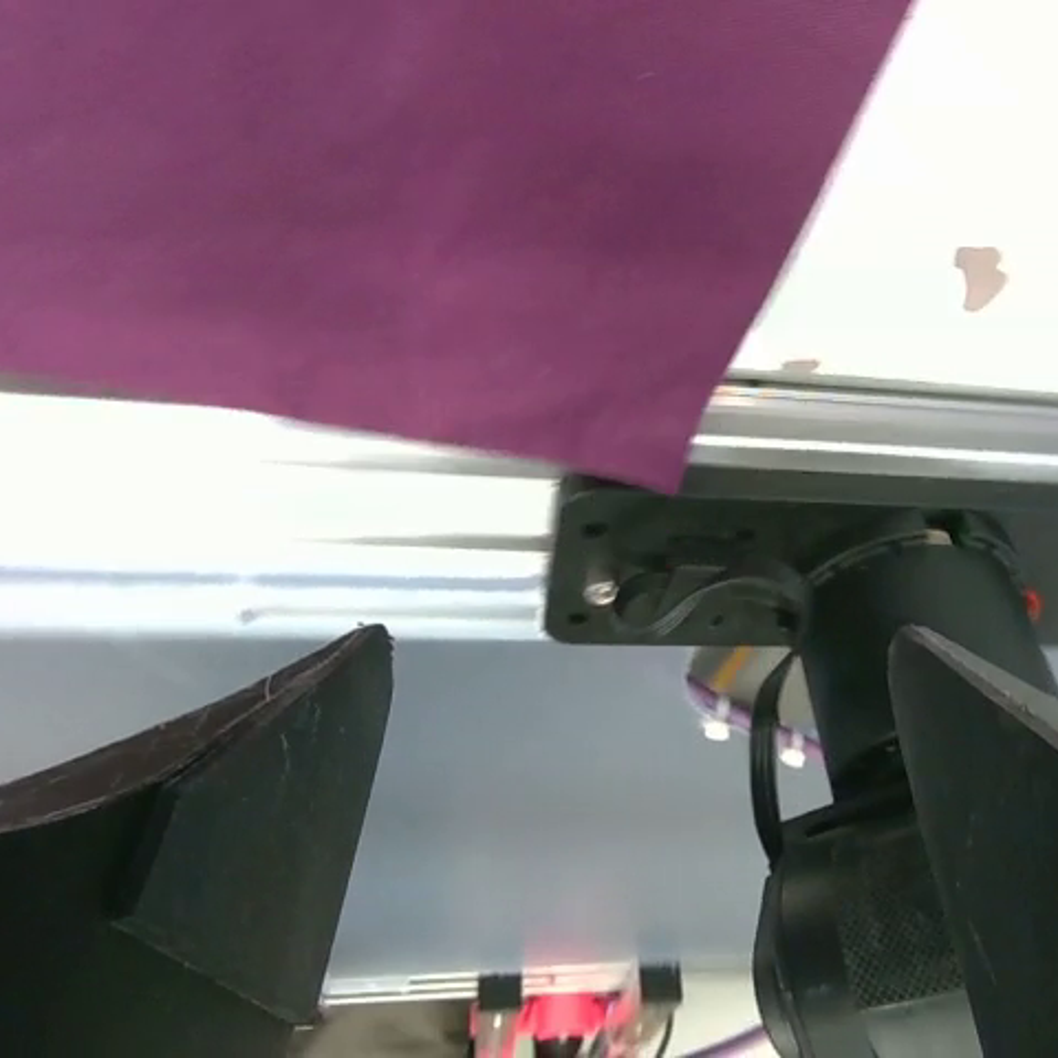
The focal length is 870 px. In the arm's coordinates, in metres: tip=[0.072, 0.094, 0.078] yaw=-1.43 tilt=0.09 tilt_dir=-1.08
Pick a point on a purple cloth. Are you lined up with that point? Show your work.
Purple cloth: pixel (494, 225)
Going straight down, the gripper lands at: (616, 385)
Error right in the image: about -0.022 m
Error up in the image: about 0.042 m
Image right, in the arm's axes = (cos(yaw), sin(yaw)) = (cos(-1.43), sin(-1.43)) = (0.140, -0.990)
Image up, in the arm's axes = (-sin(yaw), cos(yaw)) = (0.990, 0.140)
Move = error right * image right + error up * image up = -0.022 * (0.140, -0.990) + 0.042 * (0.990, 0.140) = (0.038, 0.028) m
Target = tip + move = (0.072, 0.094) + (0.038, 0.028) = (0.110, 0.122) m
Distance to move = sqrt(0.038^2 + 0.028^2) = 0.047 m
Lined up (within 0.02 m)? 0.047 >= 0.02, so no
